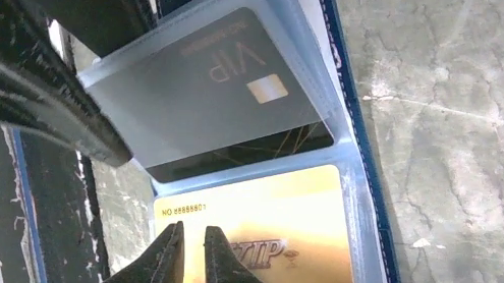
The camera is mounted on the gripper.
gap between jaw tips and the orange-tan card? about 3.0 centimetres
